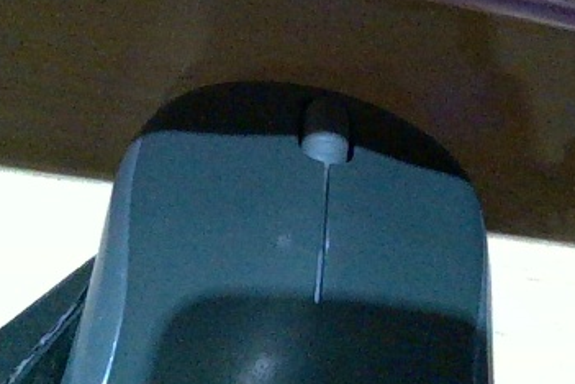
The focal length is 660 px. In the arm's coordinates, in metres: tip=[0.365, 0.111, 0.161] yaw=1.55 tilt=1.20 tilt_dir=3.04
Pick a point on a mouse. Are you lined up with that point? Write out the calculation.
Mouse: pixel (287, 338)
Where the gripper would land, going straight down: (381, 277)
Offset right in the picture ~ -0.016 m
Offset up in the picture ~ -0.015 m
Picture right, in the arm's axes = (cos(yaw), sin(yaw)) = (cos(1.55), sin(1.55)) = (0.021, 1.000)
Picture up, in the arm's axes = (-sin(yaw), cos(yaw)) = (-1.000, 0.021)
Move = offset right * picture right + offset up * picture up = -0.016 * (0.021, 1.000) + (-0.015) * (-1.000, 0.021) = (0.015, -0.016) m
New position = tip + move = (0.365, 0.111) + (0.015, -0.016) = (0.380, 0.095) m
Length of the move = sqrt(0.015**2 + (-0.016)**2) = 0.022 m
Lined up (within 0.02 m)? 0.022 >= 0.02, so no
